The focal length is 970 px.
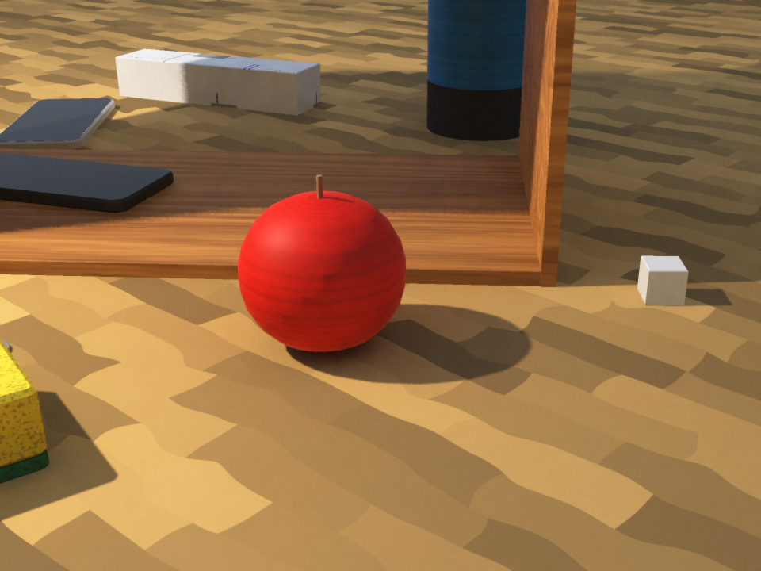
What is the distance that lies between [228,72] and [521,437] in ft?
1.86

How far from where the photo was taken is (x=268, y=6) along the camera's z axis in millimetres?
1432

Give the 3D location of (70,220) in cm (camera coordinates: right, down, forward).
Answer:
(-18.6, -3.9, 58.4)

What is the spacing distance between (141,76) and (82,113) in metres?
0.09

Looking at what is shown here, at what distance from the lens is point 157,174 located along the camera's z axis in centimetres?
63.9

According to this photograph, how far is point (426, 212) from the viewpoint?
23.31 inches

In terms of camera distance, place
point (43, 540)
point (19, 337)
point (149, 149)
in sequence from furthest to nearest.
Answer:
point (149, 149) > point (19, 337) > point (43, 540)

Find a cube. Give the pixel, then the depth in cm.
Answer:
(662, 280), 48.3 cm

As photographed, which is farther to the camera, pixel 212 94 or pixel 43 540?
pixel 212 94

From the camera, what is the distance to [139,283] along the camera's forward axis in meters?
0.52

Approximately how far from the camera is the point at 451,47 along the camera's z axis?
746 millimetres

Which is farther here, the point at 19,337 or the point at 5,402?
the point at 19,337

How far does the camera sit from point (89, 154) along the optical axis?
28.06 inches

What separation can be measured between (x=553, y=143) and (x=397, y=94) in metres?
0.45

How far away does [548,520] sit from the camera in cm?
33.4

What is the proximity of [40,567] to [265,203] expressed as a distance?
1.086 ft

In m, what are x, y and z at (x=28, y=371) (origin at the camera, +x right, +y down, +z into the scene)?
(-0.156, 0.038, 0.432)

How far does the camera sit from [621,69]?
1009 millimetres
